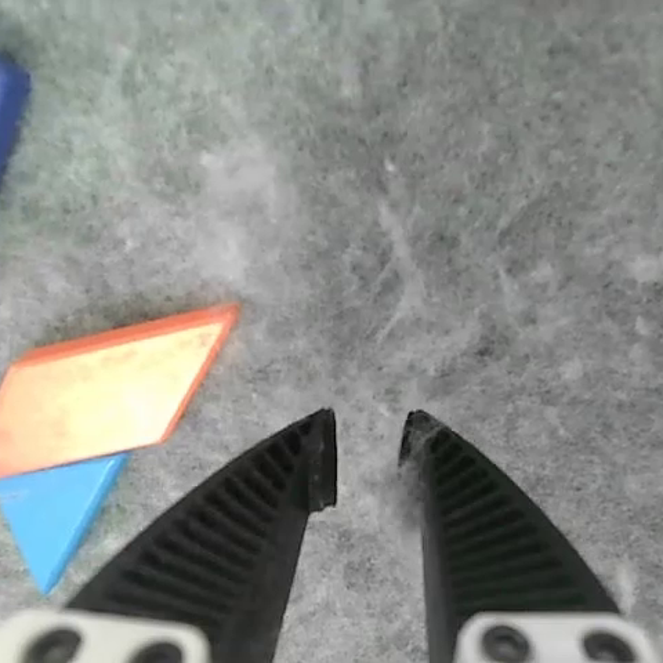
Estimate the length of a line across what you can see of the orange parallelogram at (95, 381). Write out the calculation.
Physical size ≈ 2.5 cm
Edge pixels: (85, 338), (112, 452)
Size in the image = √((112 − 85)² + (452 − 338)²) = 117 px
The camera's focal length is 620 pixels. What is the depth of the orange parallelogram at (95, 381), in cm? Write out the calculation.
Distance from the camera = focal length × physical size / size in the image = 620 × 2.5 / 117 = 13.2 cm
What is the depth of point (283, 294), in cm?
13.0
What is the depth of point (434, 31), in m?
0.114
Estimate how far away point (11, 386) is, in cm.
13.0
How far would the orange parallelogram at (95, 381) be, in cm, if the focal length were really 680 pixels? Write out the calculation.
Distance from the camera = focal length × physical size / size in the image = 680 × 2.5 / 117 = 14.5 cm
